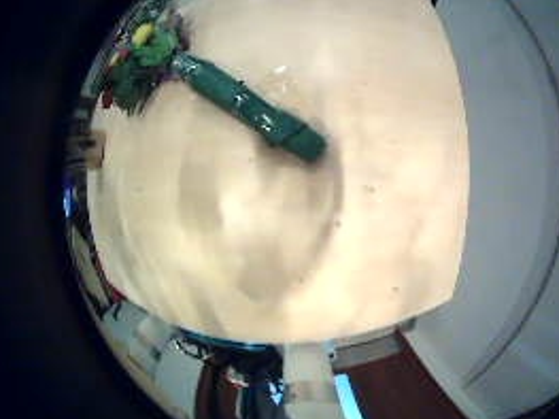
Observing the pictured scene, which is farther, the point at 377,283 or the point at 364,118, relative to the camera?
the point at 377,283

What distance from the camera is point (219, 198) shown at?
230mm

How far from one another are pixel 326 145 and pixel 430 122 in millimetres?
182

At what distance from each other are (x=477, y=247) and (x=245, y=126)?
0.618 m

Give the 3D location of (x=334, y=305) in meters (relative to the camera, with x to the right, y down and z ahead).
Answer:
(0.076, 0.161, 0.236)

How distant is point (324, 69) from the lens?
0.549 feet

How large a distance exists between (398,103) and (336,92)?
96 mm

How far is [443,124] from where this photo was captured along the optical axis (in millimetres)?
139

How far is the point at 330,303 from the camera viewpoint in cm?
23.6

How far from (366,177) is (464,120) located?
9.65 inches

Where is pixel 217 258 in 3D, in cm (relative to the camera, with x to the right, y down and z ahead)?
(-9.7, 7.3, 25.1)

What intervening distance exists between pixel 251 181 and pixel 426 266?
31.9cm

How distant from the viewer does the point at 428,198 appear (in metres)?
0.172

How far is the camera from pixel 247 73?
7.49 inches

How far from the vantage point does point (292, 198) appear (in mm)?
211

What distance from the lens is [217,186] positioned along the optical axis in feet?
0.746

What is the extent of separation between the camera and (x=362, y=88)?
0.161 m

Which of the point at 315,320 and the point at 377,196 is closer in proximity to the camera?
the point at 377,196

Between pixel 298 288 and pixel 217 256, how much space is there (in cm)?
12.8

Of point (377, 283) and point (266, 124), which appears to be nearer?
point (266, 124)

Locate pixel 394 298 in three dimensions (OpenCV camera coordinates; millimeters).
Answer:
(185, 173, 218)
